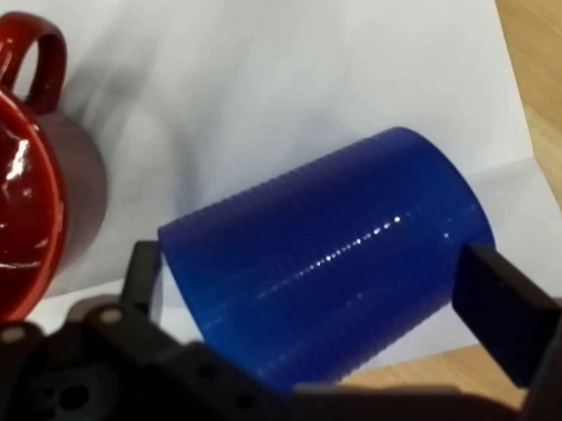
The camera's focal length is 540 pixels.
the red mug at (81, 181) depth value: 18 cm
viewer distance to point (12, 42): 16 cm
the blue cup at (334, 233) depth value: 16 cm
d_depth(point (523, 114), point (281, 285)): 9 cm
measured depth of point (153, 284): 13 cm
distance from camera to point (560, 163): 24 cm
